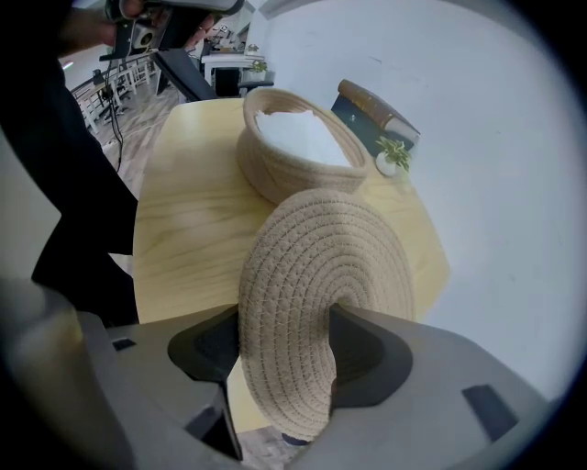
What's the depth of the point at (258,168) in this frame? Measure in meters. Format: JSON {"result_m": 0.162}
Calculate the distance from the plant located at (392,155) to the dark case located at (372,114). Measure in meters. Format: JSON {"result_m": 0.120}
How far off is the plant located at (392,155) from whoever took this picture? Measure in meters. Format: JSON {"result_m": 0.234}
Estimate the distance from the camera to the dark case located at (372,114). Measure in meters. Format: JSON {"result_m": 0.241}
